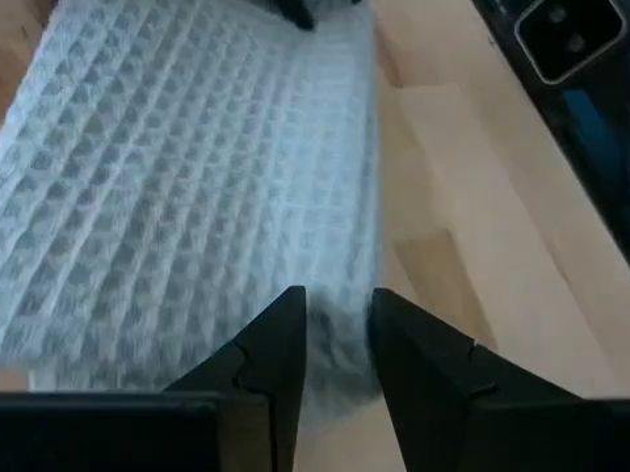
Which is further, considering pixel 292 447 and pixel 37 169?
pixel 37 169

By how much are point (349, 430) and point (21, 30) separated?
6.52 inches

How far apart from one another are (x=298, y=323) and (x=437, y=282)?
95 millimetres

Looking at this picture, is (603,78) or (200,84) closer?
(200,84)

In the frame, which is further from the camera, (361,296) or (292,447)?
(361,296)

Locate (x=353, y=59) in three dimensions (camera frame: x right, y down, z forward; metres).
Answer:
(0.015, -0.071, 0.171)

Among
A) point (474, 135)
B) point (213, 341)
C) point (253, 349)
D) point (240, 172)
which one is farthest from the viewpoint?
point (474, 135)

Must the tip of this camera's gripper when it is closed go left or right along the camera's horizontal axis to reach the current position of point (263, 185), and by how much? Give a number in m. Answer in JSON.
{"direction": "left", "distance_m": 0.024}

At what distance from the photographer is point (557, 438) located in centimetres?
4.1

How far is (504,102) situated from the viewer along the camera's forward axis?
0.226m

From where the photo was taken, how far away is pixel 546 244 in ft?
0.652

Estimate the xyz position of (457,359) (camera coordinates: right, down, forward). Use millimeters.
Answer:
(23, 20, 68)

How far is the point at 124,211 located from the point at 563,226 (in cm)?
19.7

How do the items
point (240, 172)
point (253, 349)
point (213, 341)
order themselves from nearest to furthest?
point (253, 349) < point (213, 341) < point (240, 172)

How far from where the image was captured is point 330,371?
0.367ft

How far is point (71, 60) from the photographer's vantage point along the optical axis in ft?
0.414

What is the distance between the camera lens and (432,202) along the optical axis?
18.0 centimetres

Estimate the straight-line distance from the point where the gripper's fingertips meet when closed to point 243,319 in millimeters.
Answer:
26

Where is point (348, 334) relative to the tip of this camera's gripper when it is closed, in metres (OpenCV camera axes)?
(0.002, 0.006, 0.004)

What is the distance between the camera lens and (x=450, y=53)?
0.736ft

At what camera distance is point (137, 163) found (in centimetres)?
12.2

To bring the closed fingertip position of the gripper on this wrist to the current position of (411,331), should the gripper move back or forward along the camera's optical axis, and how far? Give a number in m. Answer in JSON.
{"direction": "back", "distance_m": 0.031}

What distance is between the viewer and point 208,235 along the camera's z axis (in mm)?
121

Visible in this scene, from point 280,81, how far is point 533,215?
0.435 ft

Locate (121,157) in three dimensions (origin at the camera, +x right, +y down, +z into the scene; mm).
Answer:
(-56, -22, 121)
